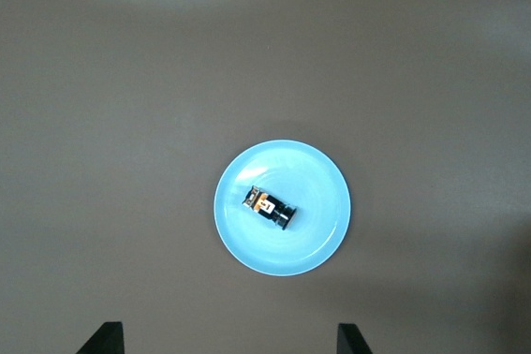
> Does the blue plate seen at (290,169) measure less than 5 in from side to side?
no
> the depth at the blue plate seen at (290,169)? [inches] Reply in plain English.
Looking through the camera, the blue plate seen at (290,169) is about 19.9 in away.
